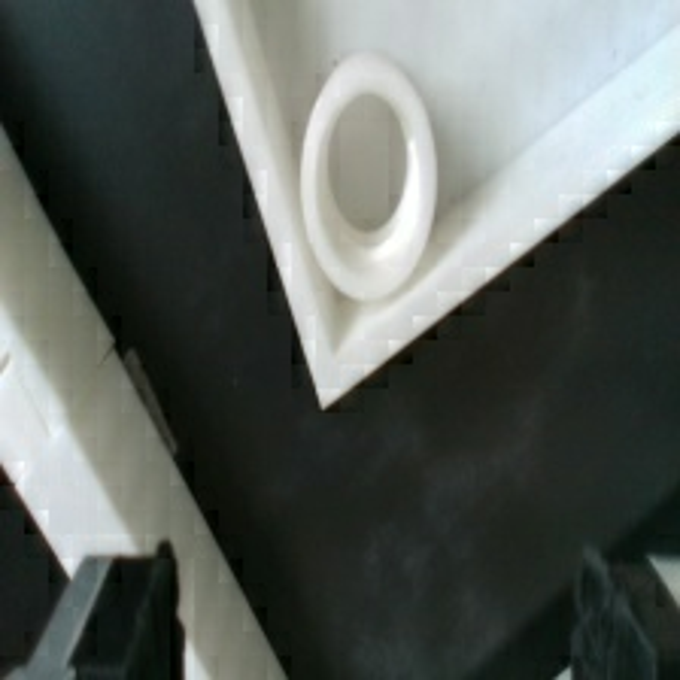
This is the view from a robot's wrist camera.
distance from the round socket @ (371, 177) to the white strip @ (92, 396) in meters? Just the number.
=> 0.087
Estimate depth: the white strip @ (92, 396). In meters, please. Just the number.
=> 0.137
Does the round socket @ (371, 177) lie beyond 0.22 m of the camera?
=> no
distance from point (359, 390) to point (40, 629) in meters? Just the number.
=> 0.129
